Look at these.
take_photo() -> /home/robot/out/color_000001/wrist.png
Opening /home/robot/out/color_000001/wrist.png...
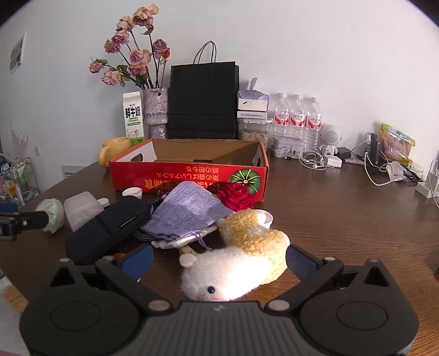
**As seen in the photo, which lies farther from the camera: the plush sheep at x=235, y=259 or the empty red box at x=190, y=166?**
empty red box

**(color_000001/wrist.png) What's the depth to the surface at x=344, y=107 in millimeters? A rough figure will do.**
641

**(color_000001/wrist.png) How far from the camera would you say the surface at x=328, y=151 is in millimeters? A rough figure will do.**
690

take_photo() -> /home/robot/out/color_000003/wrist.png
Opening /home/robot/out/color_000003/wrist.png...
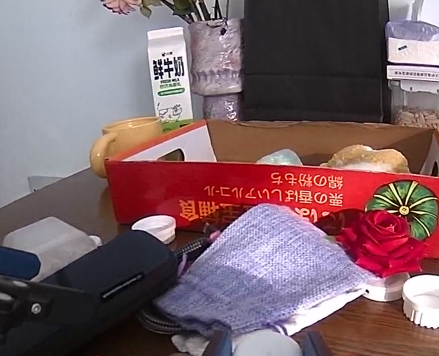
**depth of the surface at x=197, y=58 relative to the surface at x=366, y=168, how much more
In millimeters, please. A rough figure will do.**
392

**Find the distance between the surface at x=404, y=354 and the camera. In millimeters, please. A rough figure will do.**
196

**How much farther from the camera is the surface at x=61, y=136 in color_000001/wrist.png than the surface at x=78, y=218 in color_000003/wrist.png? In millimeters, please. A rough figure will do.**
546

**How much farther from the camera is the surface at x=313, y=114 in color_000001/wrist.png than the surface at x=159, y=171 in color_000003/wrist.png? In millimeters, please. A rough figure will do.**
283

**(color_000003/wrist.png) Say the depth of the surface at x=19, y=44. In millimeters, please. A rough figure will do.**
1245

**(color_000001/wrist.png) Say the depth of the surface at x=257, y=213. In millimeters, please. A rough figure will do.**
248

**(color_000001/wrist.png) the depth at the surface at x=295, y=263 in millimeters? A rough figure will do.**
113

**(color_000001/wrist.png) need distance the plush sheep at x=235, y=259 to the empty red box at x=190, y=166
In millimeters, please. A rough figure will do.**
223

